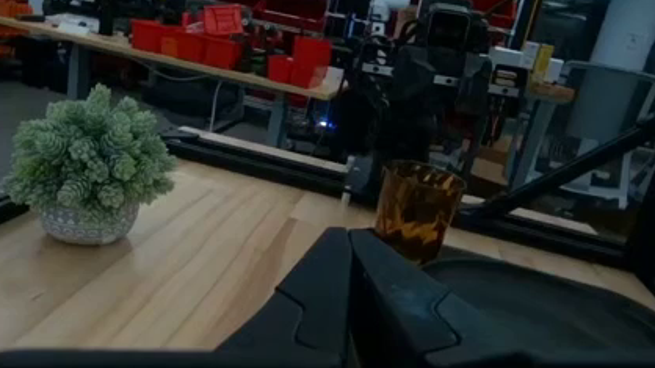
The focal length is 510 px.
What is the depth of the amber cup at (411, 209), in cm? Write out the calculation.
True span ≈ 8.0 cm
Opposite edges: (379, 196), (448, 224)
Apparent span = √((448 − 379)² + (224 − 196)²) = 74 px
Distance from the camera = focal length × true span ÷ apparent span = 510 × 8.0 ÷ 74 = 55.1 cm
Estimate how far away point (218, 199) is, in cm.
65.8
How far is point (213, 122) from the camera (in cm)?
327.6
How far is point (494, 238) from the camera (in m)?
0.71
